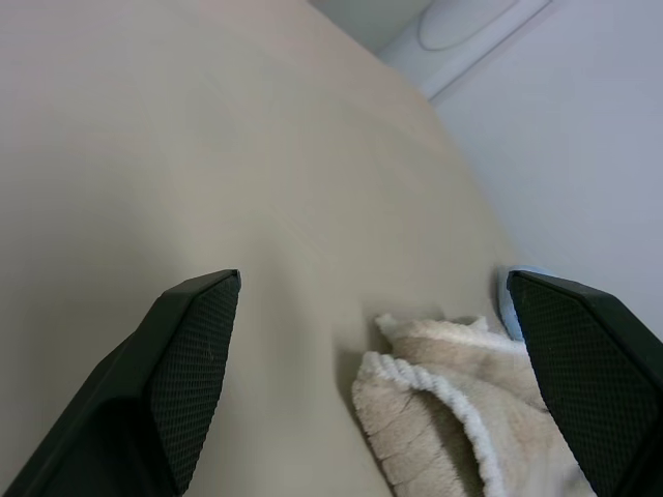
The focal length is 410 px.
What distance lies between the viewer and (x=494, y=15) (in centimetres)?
87.1

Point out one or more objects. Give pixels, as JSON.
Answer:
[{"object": "towel", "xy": [444, 415]}]

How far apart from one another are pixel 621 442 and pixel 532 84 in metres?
0.95

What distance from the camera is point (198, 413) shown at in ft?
0.24

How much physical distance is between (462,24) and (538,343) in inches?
39.58

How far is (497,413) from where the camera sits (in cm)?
21.5

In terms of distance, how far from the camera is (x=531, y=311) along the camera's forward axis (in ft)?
0.30

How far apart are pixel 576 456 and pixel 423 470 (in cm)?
11.7

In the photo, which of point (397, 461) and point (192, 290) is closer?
point (192, 290)

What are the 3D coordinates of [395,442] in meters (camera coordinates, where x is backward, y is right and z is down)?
(-0.183, 0.029, 0.086)

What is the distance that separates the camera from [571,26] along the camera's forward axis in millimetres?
818

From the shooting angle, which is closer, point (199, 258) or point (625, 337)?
point (625, 337)

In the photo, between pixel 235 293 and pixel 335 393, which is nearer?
pixel 235 293

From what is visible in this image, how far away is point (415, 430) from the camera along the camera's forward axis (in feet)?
0.60

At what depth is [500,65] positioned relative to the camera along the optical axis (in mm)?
870

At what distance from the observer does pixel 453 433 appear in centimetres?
18.6

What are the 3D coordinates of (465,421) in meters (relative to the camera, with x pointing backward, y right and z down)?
(-0.184, 0.061, 0.078)
